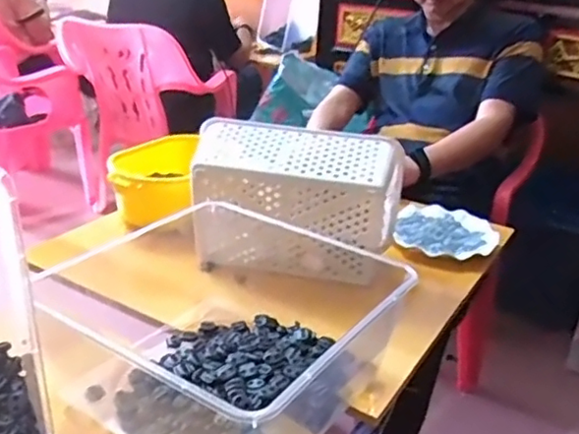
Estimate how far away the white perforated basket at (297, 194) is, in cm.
90.4
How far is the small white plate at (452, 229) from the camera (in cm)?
104.1
